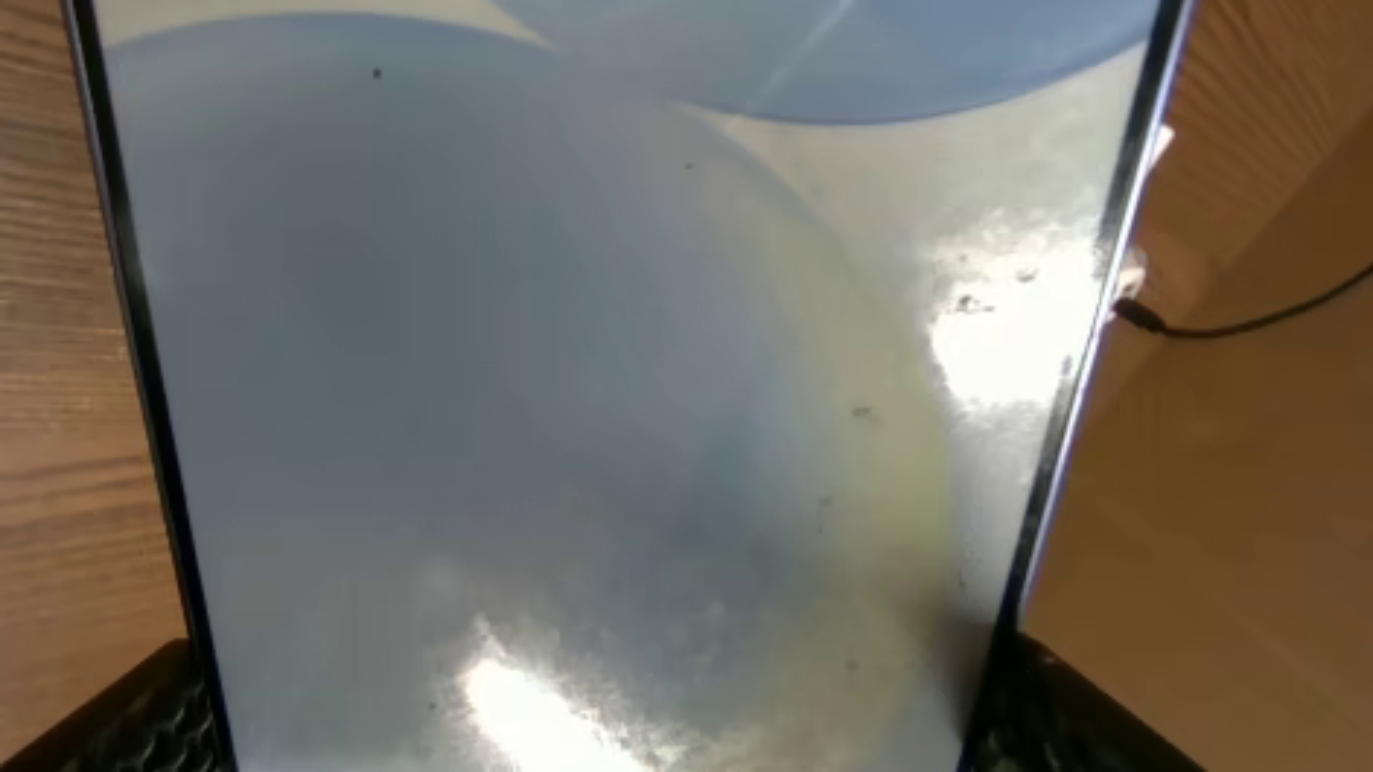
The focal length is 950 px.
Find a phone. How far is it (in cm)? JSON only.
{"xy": [622, 135], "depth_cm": 7.0}
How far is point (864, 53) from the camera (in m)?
0.07
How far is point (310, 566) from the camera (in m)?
0.08
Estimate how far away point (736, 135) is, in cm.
7.0
